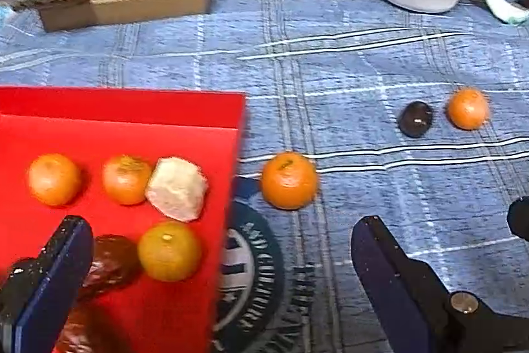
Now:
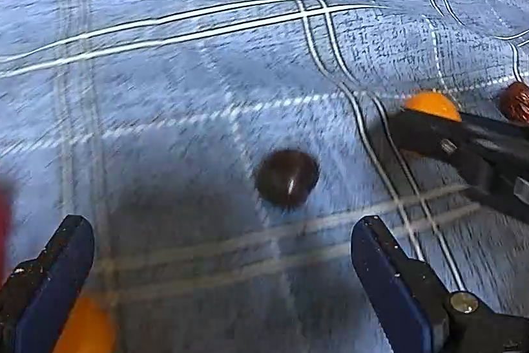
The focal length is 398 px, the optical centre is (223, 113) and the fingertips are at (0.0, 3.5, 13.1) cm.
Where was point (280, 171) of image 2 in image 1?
[411, 114]
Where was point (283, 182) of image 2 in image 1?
[413, 120]
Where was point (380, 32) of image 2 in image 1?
[474, 50]
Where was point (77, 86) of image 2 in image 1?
[287, 68]
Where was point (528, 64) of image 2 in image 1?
out of view
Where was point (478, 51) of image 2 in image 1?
out of view
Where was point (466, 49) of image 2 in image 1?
out of view
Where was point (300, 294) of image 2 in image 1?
[423, 179]
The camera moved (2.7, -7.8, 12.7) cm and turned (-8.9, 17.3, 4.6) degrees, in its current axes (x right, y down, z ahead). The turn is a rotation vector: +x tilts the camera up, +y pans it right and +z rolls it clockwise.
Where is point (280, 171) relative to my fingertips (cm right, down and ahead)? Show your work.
Same point in image 1: (411, 114)
Lens distortion: large, but it has little effect on this depth
Without the rotation = (411, 114) rotated by (8.9, -17.3, -4.6) degrees = (277, 45)
Shift in y = 45 - 171 = -126 px
Pixels from centre = 45 - 113 = -68 px
Depth = (focal length * move down - pixels from centre * move ahead) / shift = (398 * (-7.8) - (-68) * 12.7) / (-126) = (-3104.4 - (-863.6)) / (-126) = -2240.8 / (-126) = 17.8 cm
Right of the camera = (x - centre x) * depth / focal length = (280 - 223) * 17.8 / 398 = 2.5 cm
Down from the camera = (y - centre y) * depth / focal length = (171 - 113) * 17.8 / 398 = 2.6 cm
From the fingertips = (right, down, depth) - fingertips = (2.5, 2.6, 17.8) - (0.0, 3.5, 13.1) = (2.5, -0.9, 4.7) cm
Between the fingers? no
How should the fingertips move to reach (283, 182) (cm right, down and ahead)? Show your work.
Same point in image 1: (413, 120)
Lens distortion: large, but it has little effect on this depth
Without the rotation = (413, 120) rotated by (8.9, -17.3, -4.6) degrees = (279, 50)
Shift in y = 50 - 182 = -132 px
Pixels from centre = 50 - 113 = -63 px
Depth = (focal length * move down - pixels from centre * move ahead) / shift = (398 * (-7.8) - (-63) * 12.7) / (-132) = (-3104.4 - (-800.1)) / (-132) = -2304.3 / (-132) = 17.5 cm
Right of the camera = (x - centre x) * depth / focal length = (283 - 223) * 17.5 / 398 = 2.6 cm
Down from the camera = (y - centre y) * depth / focal length = (182 - 113) * 17.5 / 398 = 3.0 cm
From the fingertips = (right, down, depth) - fingertips = (2.6, 3.0, 17.5) - (0.0, 3.5, 13.1) = (2.6, -0.5, 4.4) cm
Between the fingers? no
